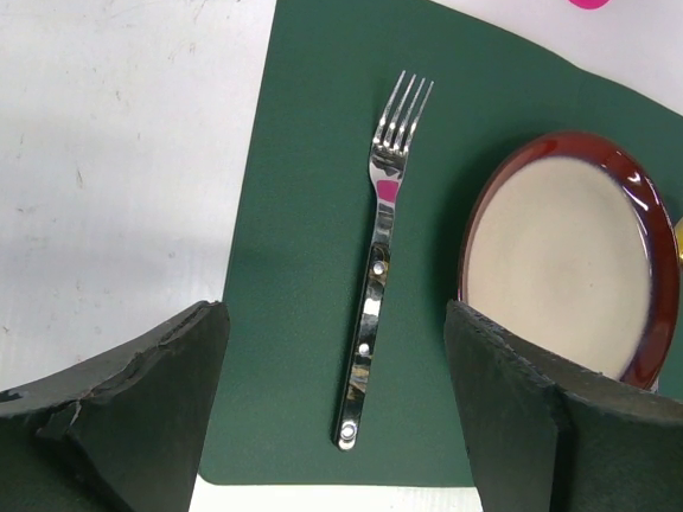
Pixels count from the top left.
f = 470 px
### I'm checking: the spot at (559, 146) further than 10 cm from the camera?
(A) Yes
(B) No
A

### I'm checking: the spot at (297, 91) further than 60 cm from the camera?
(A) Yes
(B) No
B

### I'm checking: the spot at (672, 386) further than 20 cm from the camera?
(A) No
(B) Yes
B

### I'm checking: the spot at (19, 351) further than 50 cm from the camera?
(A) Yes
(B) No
B

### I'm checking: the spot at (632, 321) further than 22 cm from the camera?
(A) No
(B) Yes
B

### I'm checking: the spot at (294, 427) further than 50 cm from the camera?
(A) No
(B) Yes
A

